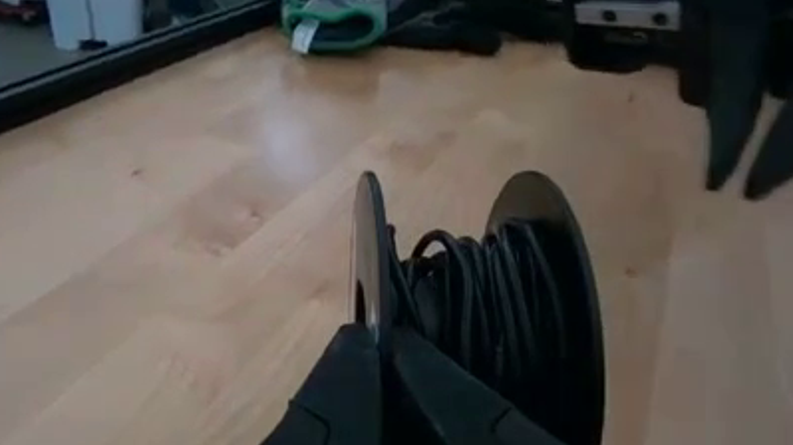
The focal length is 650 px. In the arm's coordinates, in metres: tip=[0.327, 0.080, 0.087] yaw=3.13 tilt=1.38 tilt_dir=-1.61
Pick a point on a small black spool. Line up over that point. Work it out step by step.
Small black spool: at (493, 306)
Where the gripper would land: (387, 355)
Offset right in the picture ≈ 0.023 m
Offset up in the picture ≈ 0.017 m
Picture right, in the arm's axes = (cos(yaw), sin(yaw)) = (cos(3.13), sin(3.13)) = (-1.000, 0.012)
Picture up, in the arm's axes = (-sin(yaw), cos(yaw)) = (-0.012, -1.000)
Move = offset right * picture right + offset up * picture up = 0.023 * (-1.000, 0.012) + 0.017 * (-0.012, -1.000) = (-0.023, -0.017) m
Goal = tip + move = (0.327, 0.080) + (-0.023, -0.017) = (0.304, 0.063) m
Length of the move = sqrt((-0.023)^2 + (-0.017)^2) = 0.029 m
Lined up to begin with (within 0.02 m)? 0.029 >= 0.02, so no
